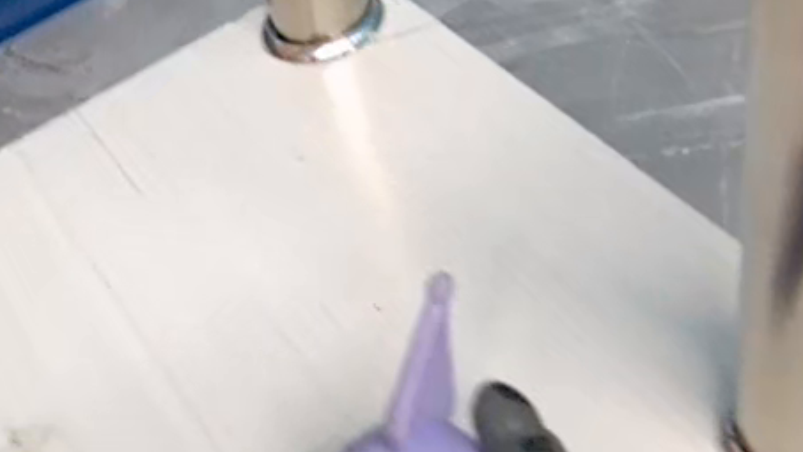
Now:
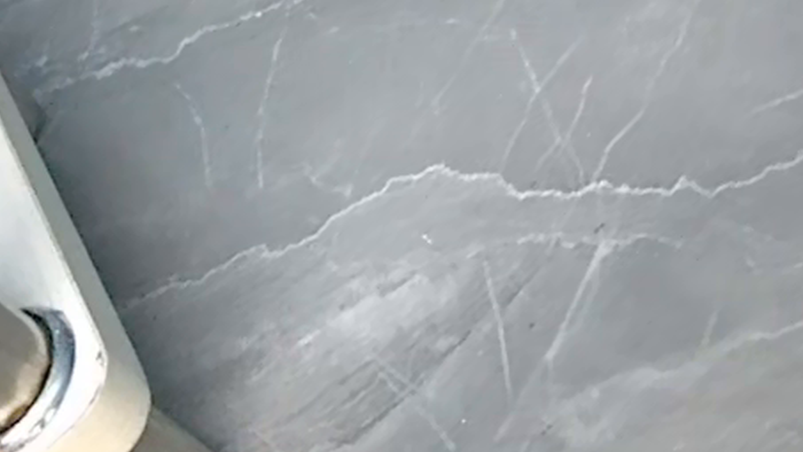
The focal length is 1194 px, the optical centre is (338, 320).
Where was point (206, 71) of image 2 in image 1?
hidden
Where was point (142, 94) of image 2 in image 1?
hidden
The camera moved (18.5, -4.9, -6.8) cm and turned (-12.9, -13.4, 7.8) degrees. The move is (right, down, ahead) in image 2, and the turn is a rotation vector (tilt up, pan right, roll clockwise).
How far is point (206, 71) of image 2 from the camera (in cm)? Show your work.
Match in image 1: hidden, so can't triangulate
Estimated depth: about 35.6 cm
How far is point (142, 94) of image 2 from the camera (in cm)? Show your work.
Match in image 1: hidden, so can't triangulate
Estimated depth: about 36.6 cm
